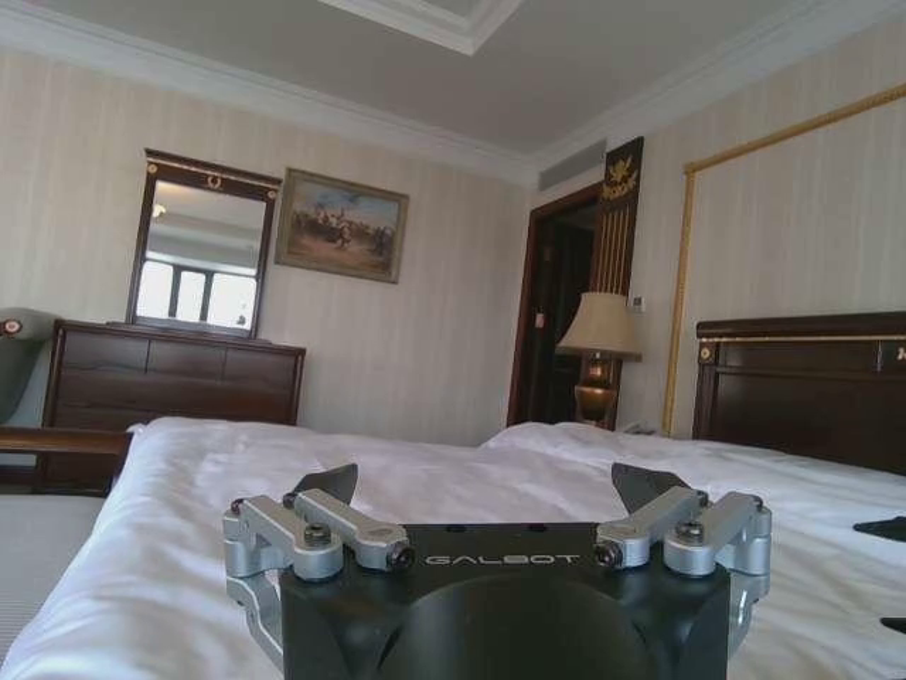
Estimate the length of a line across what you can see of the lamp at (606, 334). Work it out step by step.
Actual size ≈ 56.9 cm
Edge pixels: (576, 401), (623, 298)
Apparent size = √((623 − 576)² + (401 − 298)²) = 113 px
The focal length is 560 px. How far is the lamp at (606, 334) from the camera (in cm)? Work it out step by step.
Distance from the camera = focal length × actual size / apparent size = 560 × 56.9 / 113 = 282.0 cm
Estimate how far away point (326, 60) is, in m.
3.09
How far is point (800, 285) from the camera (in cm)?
215.9
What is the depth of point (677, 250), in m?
2.77
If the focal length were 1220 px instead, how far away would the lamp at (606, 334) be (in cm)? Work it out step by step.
Distance from the camera = focal length × actual size / apparent size = 1220 × 56.9 / 113 = 614.3 cm
